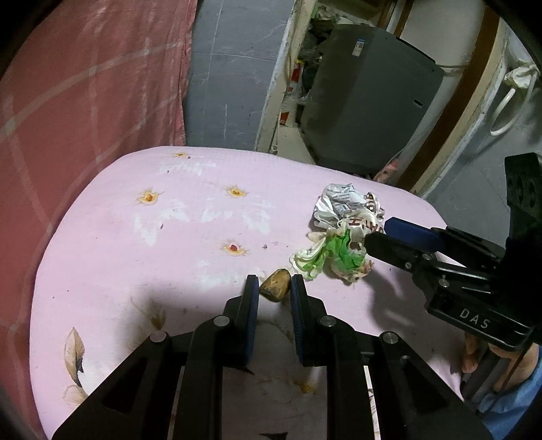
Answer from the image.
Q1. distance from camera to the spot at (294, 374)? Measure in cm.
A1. The camera is 9.3 centimetres from the spot at (294, 374).

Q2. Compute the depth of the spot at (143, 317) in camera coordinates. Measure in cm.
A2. Around 8.9 centimetres.

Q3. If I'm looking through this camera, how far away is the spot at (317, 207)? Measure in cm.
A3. Its depth is about 16.5 centimetres.

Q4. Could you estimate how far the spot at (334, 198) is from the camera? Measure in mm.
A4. The depth is 169 millimetres.

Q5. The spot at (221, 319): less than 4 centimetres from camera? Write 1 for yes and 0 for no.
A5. 0

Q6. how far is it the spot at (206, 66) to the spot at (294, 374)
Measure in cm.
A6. Estimated: 57.0 centimetres.

